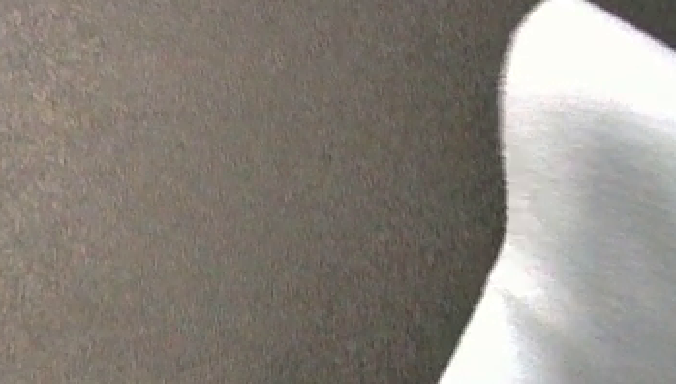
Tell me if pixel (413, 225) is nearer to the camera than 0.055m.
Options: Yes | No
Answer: No
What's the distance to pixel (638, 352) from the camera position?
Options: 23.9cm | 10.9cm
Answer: 10.9cm
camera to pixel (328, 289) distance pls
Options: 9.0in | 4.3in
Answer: 4.3in
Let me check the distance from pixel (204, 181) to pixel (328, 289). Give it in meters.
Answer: 0.021m
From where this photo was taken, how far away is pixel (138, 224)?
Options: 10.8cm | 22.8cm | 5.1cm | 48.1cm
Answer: 10.8cm
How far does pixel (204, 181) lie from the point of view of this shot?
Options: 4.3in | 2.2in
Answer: 4.3in
